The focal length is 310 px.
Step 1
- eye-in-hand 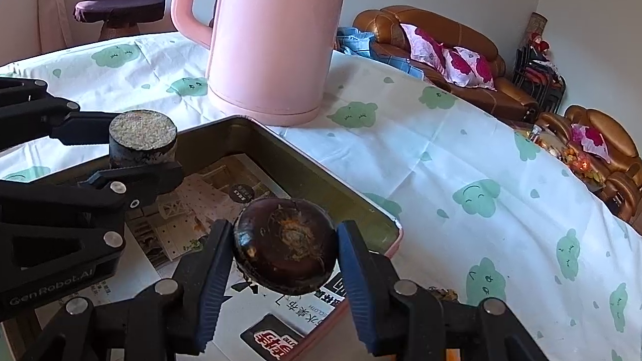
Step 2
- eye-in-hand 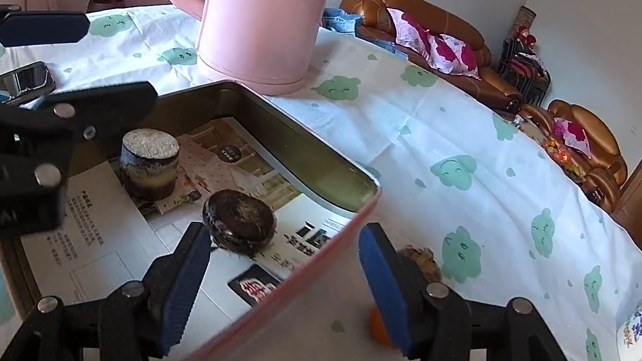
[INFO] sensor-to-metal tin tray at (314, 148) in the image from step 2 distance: 21.3 cm
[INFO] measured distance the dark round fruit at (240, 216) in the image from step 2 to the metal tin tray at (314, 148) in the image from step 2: 7.8 cm
